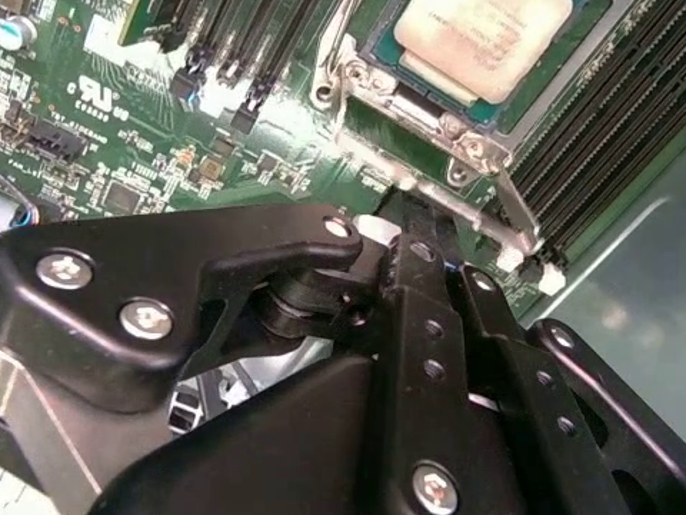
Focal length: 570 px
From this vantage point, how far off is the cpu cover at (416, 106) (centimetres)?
18.4
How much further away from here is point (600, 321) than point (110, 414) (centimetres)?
13.0
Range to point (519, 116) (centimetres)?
18.7
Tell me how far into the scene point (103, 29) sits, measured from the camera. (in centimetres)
18.0
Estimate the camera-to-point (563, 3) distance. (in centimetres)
16.2
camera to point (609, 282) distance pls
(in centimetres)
20.4
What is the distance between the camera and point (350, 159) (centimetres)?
20.1
